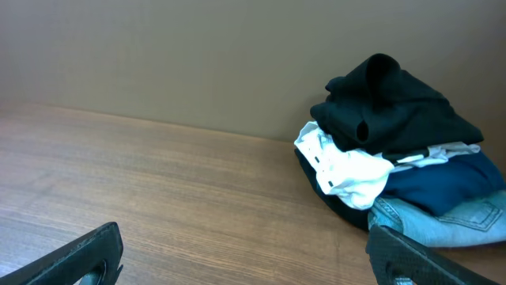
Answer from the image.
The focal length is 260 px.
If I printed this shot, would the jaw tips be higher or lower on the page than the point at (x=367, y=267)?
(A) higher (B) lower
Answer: A
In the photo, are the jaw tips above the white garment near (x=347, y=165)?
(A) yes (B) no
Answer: B
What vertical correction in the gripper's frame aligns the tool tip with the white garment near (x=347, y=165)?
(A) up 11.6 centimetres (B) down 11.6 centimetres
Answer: B
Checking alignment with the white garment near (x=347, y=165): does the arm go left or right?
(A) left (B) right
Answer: B
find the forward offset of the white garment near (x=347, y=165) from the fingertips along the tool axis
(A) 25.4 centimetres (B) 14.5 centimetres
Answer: A
